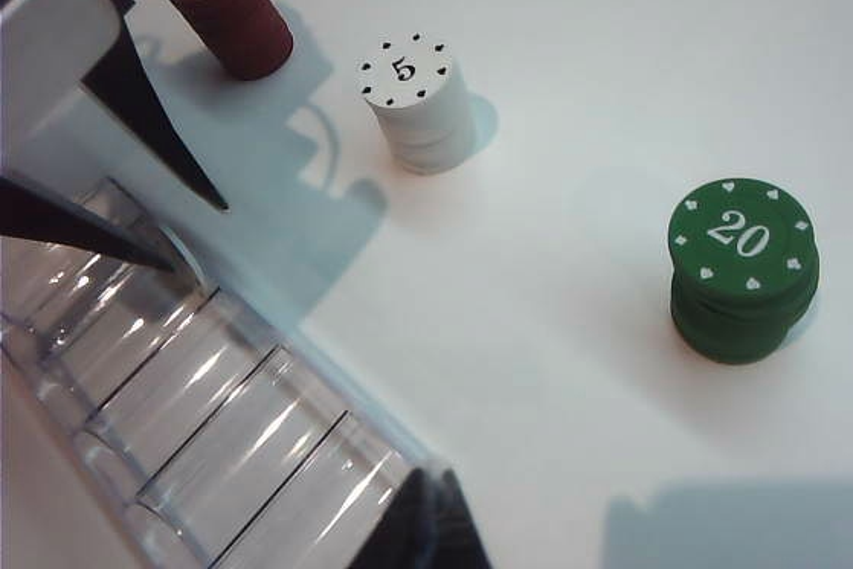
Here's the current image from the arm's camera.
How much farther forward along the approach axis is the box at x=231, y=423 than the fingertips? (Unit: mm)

Approx. 114 mm.

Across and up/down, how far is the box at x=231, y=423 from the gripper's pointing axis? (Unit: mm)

Left: 93 mm / down: 125 mm.

